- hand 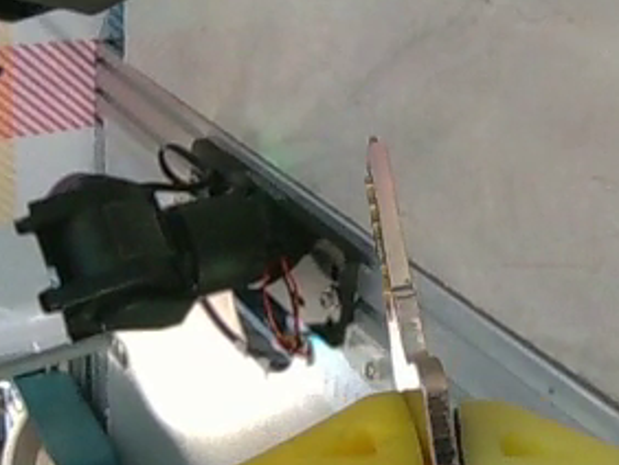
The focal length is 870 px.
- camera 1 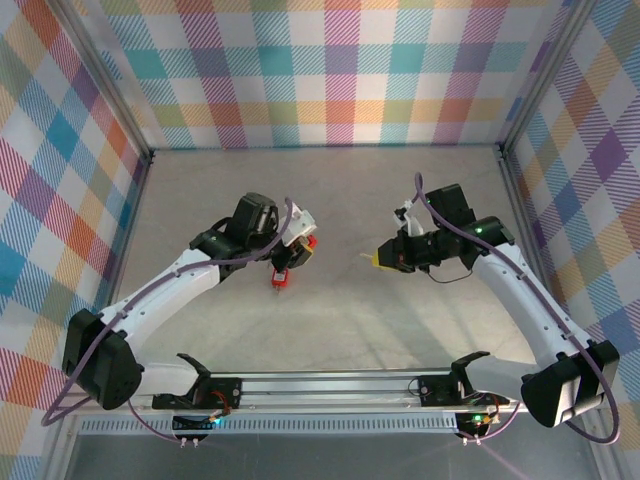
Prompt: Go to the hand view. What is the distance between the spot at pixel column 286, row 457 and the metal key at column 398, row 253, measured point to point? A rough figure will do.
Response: about 1 inch

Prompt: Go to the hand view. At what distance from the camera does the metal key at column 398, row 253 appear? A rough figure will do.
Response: about 4 inches

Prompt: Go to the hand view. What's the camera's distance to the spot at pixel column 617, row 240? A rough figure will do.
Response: about 14 inches

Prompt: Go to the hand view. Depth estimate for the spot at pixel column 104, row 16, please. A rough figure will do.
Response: about 31 inches

